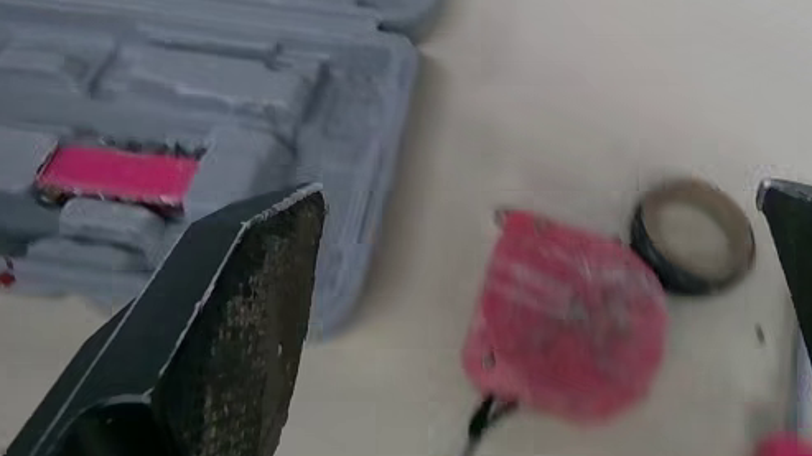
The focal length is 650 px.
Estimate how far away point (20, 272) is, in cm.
19.7
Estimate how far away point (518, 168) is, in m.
0.246
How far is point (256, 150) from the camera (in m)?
0.220
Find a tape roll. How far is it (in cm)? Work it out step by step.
Position in the image: (690, 279)
Edges: (653, 189), (733, 284)
Span in pixels = sqrt((733 - 653)**2 + (284 - 189)**2) = 124 px
Actual span ~ 4.2 cm
Depth = focal length * actual span / span in pixels = 650 * 4.2 / 124 = 22.0 cm
